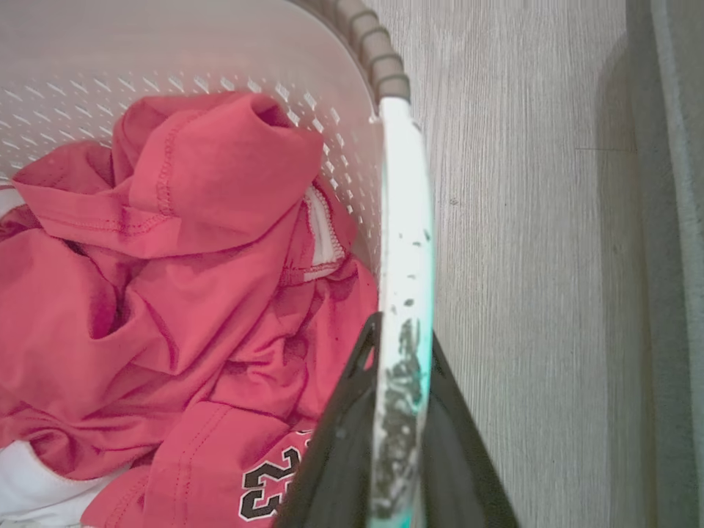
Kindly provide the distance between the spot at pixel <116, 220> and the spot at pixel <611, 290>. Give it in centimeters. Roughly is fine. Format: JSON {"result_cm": 33}
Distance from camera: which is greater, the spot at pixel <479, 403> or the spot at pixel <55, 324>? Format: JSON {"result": "spot at pixel <479, 403>"}
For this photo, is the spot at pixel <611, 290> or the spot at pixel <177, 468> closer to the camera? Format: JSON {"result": "spot at pixel <177, 468>"}
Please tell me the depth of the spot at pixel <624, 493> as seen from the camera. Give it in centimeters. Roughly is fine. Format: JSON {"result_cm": 24}
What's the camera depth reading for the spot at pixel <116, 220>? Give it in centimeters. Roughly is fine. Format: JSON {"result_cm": 19}
